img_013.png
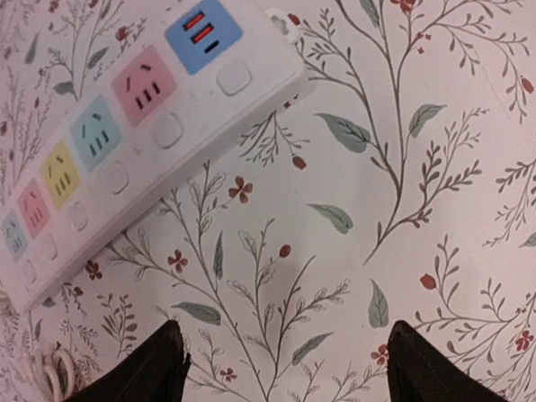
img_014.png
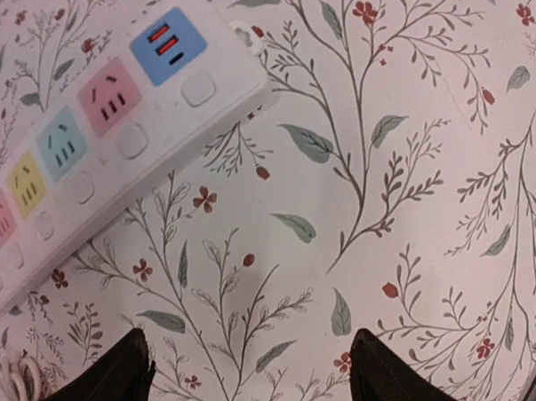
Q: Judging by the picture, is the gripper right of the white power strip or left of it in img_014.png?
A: Right
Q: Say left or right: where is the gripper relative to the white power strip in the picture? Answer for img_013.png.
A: Right
